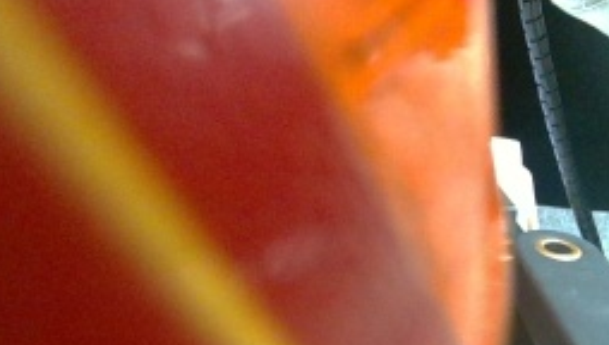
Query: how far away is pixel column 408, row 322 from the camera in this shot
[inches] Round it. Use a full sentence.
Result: Relative to the camera, pixel column 408, row 322 sits at a depth of 2 in.
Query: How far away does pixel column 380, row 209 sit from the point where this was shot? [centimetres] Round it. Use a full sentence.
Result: The range from the camera to pixel column 380, row 209 is 5 cm.
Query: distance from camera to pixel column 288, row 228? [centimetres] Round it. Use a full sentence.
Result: From the viewpoint of this photo, pixel column 288, row 228 is 4 cm away.
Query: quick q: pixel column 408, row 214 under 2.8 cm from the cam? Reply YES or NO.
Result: NO
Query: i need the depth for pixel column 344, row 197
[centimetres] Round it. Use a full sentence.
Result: Looking through the camera, pixel column 344, row 197 is about 5 cm away.
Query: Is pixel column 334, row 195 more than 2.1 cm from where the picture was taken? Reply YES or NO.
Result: YES
